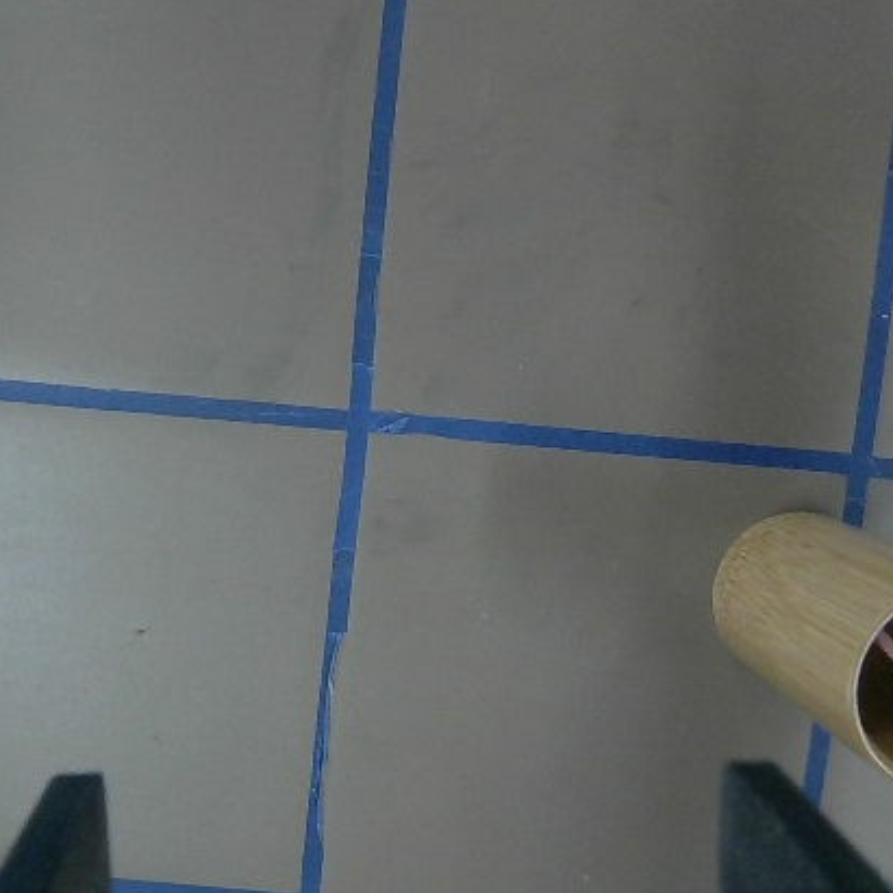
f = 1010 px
the tan wooden cup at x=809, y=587 lateral offset from jaws:
7.0 inches to the right
the tan wooden cup distance along gripper axis:
9.5 inches
